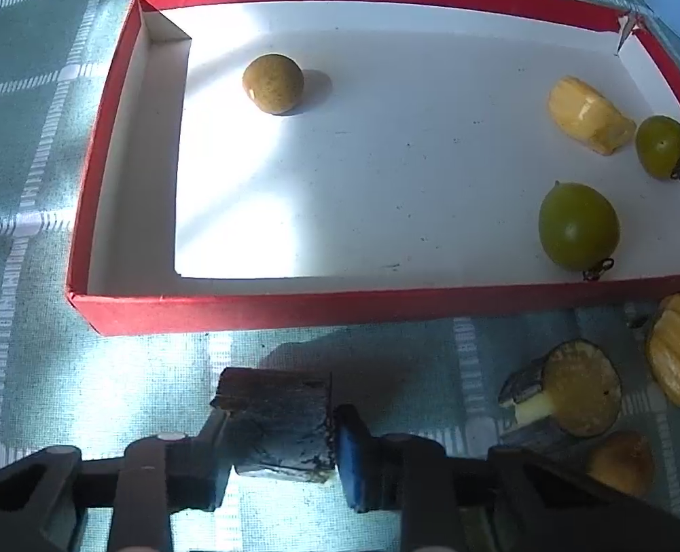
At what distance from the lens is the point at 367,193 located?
21.1cm

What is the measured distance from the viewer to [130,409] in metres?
0.160

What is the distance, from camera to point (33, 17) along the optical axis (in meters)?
0.261

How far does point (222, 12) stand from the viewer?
0.808 feet

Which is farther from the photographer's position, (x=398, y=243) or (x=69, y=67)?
(x=69, y=67)

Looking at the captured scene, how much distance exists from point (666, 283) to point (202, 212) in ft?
0.632

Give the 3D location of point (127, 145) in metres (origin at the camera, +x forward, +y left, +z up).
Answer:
(0.209, 0.094, 0.060)

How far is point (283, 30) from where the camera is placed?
257 mm

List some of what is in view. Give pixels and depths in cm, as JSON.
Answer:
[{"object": "brown round fruit", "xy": [273, 83], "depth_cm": 20.8}, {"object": "small brown fruit", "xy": [623, 462], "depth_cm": 14.8}, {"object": "red tray", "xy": [371, 309], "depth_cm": 16.7}, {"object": "dark cylindrical chunk", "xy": [280, 411], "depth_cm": 13.6}]

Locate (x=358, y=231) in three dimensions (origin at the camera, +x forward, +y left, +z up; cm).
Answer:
(20.2, -0.7, 1.8)

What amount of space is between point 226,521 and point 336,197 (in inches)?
5.20

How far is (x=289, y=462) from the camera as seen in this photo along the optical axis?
13.1 cm

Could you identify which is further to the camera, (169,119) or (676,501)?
(169,119)

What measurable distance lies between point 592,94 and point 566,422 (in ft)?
0.543

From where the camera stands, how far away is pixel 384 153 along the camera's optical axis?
0.726 feet

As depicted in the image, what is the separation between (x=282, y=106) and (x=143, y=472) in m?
0.176

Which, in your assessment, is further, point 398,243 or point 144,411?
point 398,243

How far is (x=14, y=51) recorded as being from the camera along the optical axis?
24.5 cm
